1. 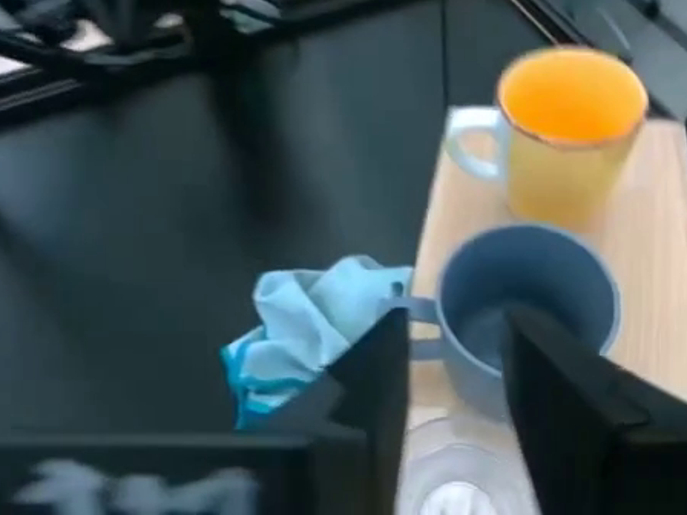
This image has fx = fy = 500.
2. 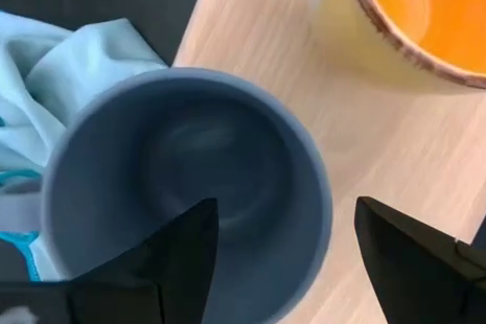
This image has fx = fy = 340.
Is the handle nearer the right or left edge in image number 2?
left

